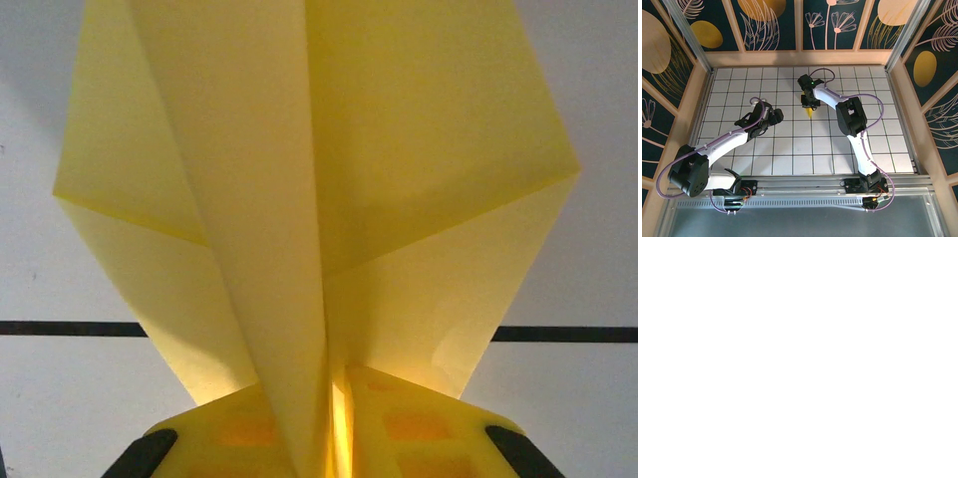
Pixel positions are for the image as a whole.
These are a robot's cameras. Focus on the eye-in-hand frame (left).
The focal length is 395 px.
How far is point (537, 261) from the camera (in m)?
0.085
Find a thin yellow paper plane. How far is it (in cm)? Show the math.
Location: (319, 199)
Edges: (84, 239), (543, 239)
Apparent size = 543 - 84 = 459 px
Real size: about 10.3 cm
Depth = focal length * real size / apparent size = 395 * 10.3 / 459 = 8.9 cm
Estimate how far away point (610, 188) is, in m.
0.081
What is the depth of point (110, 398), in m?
0.100
